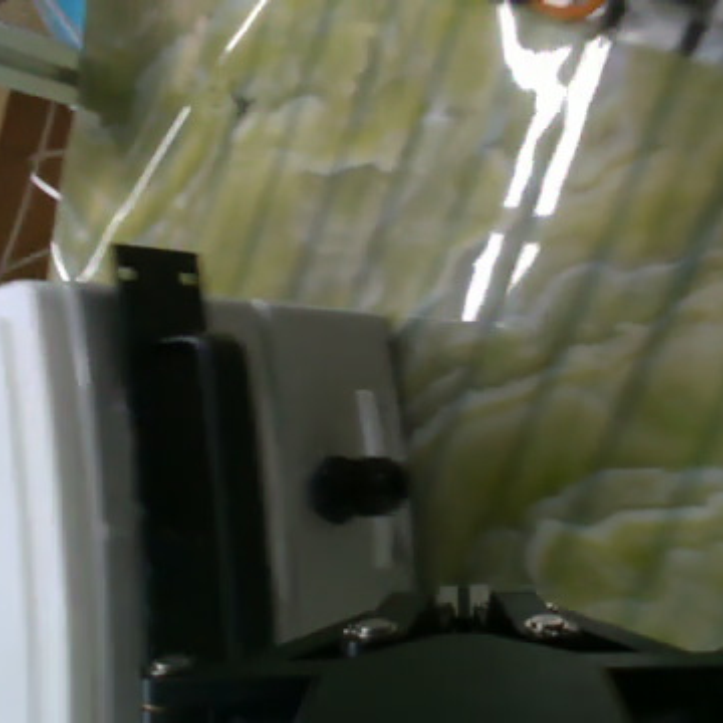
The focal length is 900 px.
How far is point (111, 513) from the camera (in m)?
0.296
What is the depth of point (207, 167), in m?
0.526
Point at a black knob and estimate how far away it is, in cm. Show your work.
Position in the image: (358, 485)
Edges: (312, 490), (406, 490)
Size in pixels = 406 - 312 = 94 px
Real size ~ 4.0 cm
Depth = focal length * real size / size in pixels = 900 * 4.0 / 94 = 38.3 cm
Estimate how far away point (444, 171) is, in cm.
45.1
